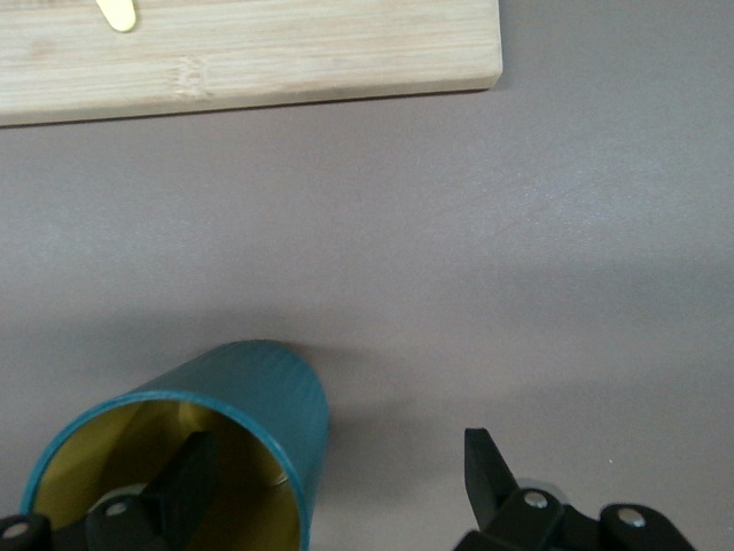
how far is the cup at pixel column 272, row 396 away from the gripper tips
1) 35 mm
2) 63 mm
1) 35 mm

